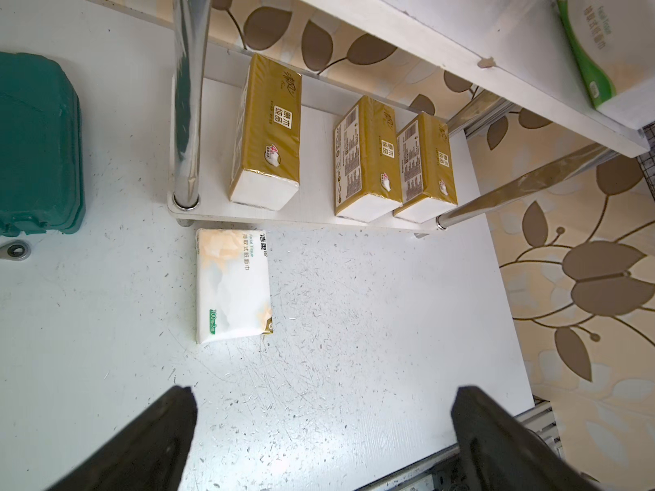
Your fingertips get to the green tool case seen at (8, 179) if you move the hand 31.4 cm left, 1.9 cm up and 20.8 cm forward.
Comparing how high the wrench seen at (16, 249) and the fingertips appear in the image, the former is higher.
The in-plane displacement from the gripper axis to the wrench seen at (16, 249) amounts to 34.1 cm left and 5.4 cm down.
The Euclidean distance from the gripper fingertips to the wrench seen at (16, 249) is 40.2 cm.
